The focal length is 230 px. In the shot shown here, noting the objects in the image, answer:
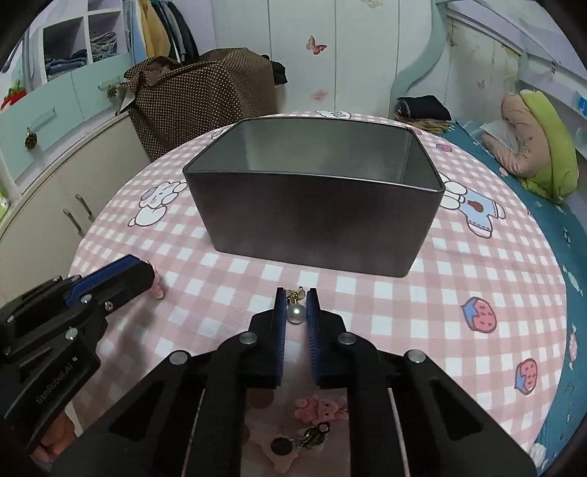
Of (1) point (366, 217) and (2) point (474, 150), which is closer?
(1) point (366, 217)

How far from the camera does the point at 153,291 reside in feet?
0.42

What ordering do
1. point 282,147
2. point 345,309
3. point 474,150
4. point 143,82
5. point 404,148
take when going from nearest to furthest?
point 345,309 < point 404,148 < point 282,147 < point 143,82 < point 474,150

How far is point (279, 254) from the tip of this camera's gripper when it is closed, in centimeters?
3.4

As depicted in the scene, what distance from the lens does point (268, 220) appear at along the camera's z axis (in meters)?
0.13

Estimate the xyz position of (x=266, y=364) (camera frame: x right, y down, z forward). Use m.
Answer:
(-0.009, 0.043, 0.068)

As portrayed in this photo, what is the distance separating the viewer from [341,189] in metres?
0.10

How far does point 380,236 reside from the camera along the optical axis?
0.380 ft

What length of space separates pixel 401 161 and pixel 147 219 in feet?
0.81

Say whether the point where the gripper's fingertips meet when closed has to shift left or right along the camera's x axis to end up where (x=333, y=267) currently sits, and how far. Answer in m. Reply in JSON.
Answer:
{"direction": "right", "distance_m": 0.025}

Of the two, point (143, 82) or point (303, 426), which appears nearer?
point (303, 426)

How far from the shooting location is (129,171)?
0.71 metres

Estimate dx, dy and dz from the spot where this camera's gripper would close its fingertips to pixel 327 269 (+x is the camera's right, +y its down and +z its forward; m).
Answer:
(0.021, -0.016, 0.017)

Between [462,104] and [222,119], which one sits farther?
[462,104]

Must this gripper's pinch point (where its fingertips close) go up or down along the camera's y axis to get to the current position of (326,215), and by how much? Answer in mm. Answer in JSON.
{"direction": "up", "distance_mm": 49}

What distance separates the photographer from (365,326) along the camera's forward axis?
0.12m

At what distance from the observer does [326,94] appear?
1.24m

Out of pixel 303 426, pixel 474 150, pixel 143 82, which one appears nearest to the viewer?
pixel 303 426

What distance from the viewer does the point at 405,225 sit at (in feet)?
0.35

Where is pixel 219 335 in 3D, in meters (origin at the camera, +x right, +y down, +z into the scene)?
(-0.043, 0.056, 0.119)

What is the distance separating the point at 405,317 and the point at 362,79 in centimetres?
151.0

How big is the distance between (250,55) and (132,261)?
1069mm

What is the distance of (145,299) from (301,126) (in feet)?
0.60

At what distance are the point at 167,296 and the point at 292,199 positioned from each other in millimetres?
110

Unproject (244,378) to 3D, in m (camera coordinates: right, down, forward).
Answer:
(-0.016, 0.046, 0.063)

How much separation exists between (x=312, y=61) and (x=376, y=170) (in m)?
1.37

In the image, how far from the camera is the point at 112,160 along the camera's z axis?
24.01 inches
